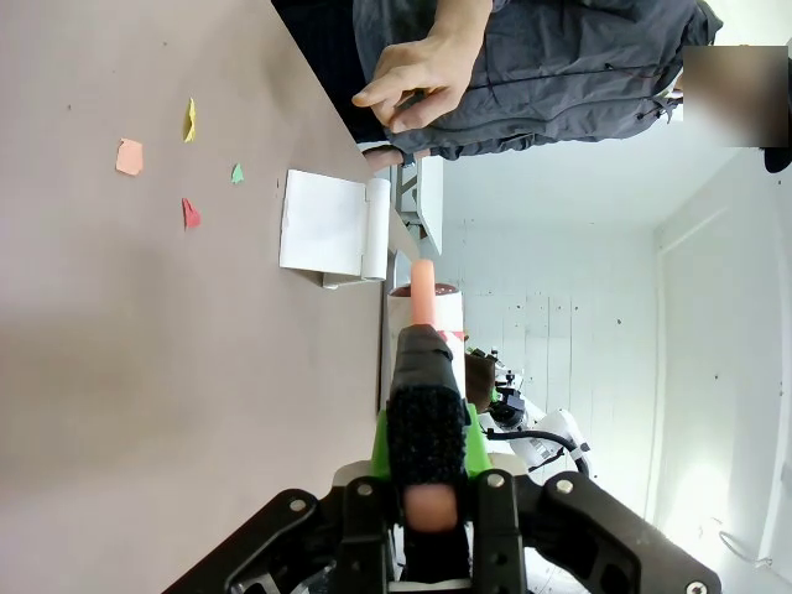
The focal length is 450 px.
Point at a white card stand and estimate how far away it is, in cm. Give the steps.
Position in the image: (334, 228)
Opposite edges: (283, 225), (387, 236)
Span in the image = √((387 − 283)² + (236 − 225)²) = 105 px
Real span ≈ 10.9 cm
Depth = focal length × real span ÷ span in the image = 450 × 10.9 ÷ 105 = 46.7 cm
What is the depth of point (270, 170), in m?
0.398
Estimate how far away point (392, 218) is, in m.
0.942
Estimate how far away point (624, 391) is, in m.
4.094
